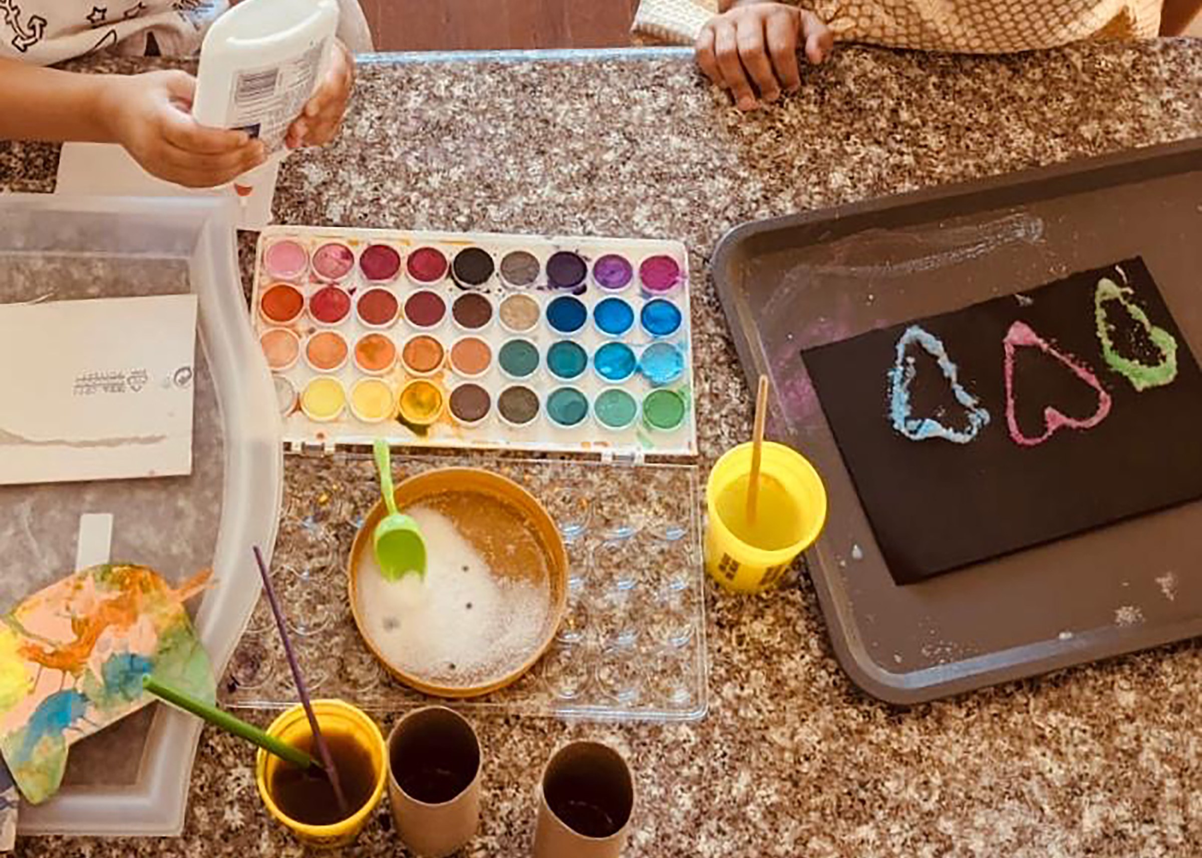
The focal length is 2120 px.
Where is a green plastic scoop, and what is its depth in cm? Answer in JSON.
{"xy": [395, 529], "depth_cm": 109.5}
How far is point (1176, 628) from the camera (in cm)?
113.7
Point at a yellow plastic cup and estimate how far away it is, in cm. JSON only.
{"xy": [745, 555], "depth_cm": 109.4}
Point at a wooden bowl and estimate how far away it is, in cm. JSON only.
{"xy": [532, 520], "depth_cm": 113.7}
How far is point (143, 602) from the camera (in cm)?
110.0
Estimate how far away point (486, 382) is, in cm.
119.0
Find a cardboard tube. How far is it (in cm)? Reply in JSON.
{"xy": [434, 781], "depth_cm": 102.5}
